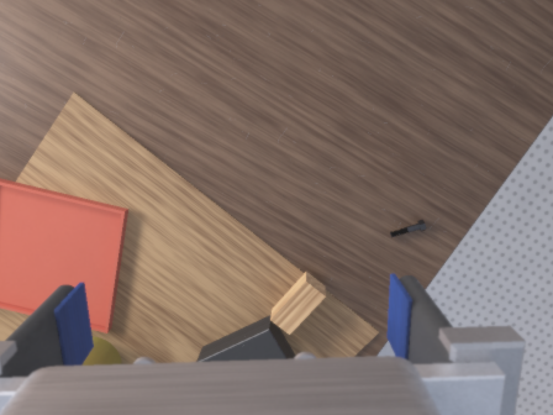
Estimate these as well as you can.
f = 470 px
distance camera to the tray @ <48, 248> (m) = 0.452
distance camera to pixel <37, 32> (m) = 0.409
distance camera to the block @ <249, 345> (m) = 0.433
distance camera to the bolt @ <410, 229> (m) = 0.421
